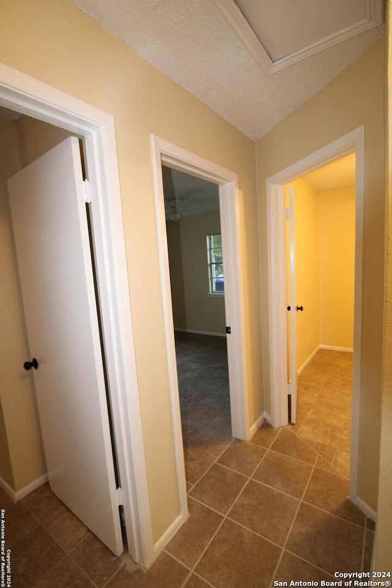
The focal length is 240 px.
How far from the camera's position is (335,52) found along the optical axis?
1.18 m

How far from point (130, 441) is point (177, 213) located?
4078 mm

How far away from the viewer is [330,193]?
376 cm

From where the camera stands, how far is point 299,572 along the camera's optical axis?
1117mm

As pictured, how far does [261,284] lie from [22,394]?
1.98m

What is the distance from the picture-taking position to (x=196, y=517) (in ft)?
4.63

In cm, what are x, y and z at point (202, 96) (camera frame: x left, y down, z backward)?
(-4, -117, -142)

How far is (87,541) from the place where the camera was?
4.33 feet

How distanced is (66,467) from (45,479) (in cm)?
52

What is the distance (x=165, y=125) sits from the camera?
1.24 meters

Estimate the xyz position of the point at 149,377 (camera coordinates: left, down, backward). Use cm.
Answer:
(23, 41, -119)

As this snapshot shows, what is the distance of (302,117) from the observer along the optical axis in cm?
157

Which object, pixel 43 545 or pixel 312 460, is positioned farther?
pixel 312 460

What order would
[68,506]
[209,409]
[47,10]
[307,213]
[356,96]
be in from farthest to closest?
1. [307,213]
2. [209,409]
3. [68,506]
4. [356,96]
5. [47,10]

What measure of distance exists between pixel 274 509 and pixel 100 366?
1347 millimetres

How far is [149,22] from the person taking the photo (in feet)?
3.17

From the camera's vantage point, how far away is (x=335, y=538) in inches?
49.3

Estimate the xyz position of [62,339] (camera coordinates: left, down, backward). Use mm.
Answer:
(698, 236, -1261)

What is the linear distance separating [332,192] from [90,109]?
3878 mm

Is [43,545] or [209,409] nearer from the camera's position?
[43,545]

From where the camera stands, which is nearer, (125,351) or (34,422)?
(125,351)

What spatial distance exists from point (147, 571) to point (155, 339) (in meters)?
1.12

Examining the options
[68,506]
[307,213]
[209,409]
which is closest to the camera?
[68,506]
